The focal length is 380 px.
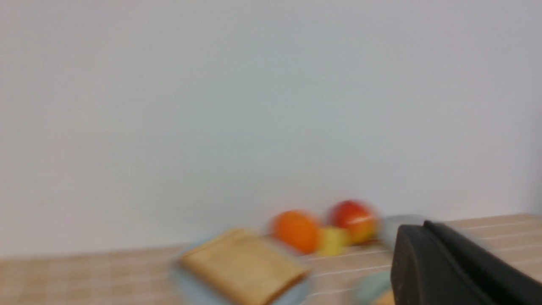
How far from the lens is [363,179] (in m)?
0.71

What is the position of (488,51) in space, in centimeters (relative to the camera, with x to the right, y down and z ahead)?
(40.4, -19.9, 72.2)

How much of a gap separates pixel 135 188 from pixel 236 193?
0.507ft

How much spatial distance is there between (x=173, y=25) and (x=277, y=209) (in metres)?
0.34

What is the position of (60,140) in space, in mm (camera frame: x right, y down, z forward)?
(-269, -21, 486)

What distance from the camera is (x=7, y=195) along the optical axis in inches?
19.12

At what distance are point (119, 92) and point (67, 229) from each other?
0.21m

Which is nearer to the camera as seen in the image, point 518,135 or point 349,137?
point 349,137

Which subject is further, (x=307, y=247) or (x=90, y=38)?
(x=307, y=247)

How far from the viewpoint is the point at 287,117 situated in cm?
60.6

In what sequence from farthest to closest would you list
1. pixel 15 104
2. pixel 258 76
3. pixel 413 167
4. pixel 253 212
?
pixel 413 167
pixel 253 212
pixel 258 76
pixel 15 104

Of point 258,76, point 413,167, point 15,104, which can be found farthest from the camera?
point 413,167

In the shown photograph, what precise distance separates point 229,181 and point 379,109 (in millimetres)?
293

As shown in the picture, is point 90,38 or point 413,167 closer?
point 90,38

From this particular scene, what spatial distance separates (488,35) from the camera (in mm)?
710

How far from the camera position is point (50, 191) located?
19.86 inches

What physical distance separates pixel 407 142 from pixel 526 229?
352mm

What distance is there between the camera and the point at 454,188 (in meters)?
0.81

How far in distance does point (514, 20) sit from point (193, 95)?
0.62m

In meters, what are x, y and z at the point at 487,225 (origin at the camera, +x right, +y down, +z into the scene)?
(0.453, 0.145, 0.812)

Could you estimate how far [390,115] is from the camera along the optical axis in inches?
27.08

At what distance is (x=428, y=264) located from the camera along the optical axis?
9.4cm

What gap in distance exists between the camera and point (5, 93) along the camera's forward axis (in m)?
0.45
